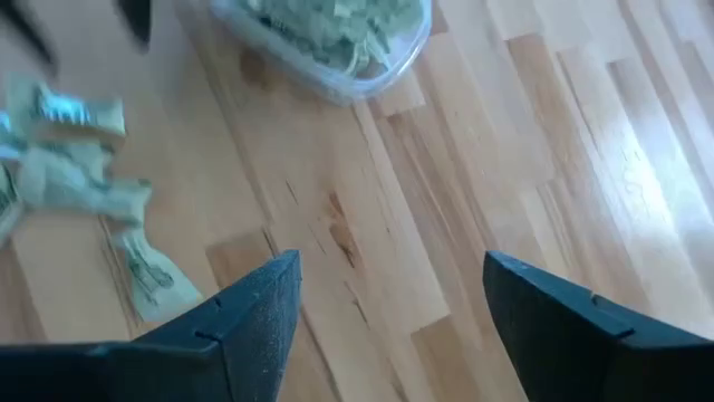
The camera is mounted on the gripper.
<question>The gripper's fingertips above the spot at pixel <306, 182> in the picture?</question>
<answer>no</answer>
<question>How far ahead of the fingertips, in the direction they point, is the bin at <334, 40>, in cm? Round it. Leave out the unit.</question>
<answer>15</answer>
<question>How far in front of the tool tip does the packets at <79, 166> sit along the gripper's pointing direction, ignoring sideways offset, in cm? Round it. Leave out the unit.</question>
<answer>10</answer>
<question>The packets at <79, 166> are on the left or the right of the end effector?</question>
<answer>left</answer>
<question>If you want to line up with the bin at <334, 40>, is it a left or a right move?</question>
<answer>left</answer>
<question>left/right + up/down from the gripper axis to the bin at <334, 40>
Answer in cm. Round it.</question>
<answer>left: 3, up: 7</answer>
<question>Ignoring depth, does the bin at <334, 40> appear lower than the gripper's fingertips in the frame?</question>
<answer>no</answer>
